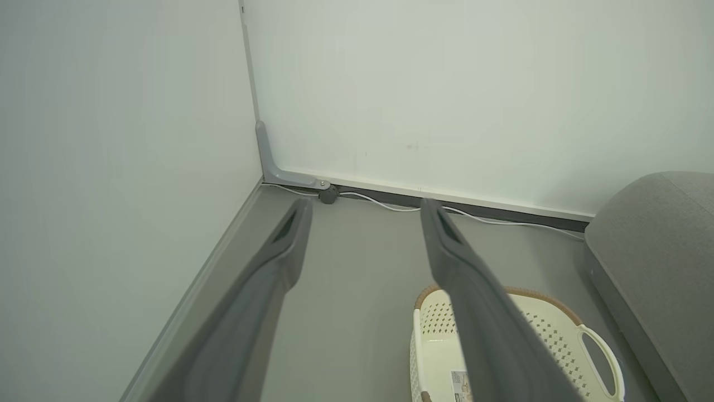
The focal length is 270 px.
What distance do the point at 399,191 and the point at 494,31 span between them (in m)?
0.409

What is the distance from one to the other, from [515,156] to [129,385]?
0.831 metres

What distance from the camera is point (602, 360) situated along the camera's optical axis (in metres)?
0.367

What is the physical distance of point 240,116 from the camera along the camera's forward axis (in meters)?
0.566

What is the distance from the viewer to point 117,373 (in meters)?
0.326

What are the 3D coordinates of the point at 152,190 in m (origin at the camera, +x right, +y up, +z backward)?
(-0.270, 0.004, -0.356)

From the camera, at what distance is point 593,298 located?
1.913 ft

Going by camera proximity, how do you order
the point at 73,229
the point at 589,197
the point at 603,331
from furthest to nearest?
the point at 589,197
the point at 603,331
the point at 73,229

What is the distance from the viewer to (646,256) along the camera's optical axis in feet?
1.493

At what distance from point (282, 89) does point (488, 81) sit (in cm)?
44.4

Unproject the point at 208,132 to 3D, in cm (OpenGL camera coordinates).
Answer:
(-25.2, 10.4, -46.1)

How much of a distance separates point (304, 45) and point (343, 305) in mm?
527

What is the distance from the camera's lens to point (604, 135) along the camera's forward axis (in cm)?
59.9

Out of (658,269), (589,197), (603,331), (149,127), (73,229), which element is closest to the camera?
(73,229)

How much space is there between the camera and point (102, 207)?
288 millimetres

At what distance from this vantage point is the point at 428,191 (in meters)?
0.735

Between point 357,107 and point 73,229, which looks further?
point 357,107

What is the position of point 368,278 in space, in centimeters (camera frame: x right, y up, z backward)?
(2.6, -18.0, -58.1)

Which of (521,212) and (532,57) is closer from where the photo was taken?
(532,57)

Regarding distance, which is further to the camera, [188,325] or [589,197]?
[589,197]

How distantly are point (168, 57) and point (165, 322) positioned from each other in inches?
15.10

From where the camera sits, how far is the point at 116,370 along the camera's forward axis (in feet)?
1.059

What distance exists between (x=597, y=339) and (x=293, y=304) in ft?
1.596
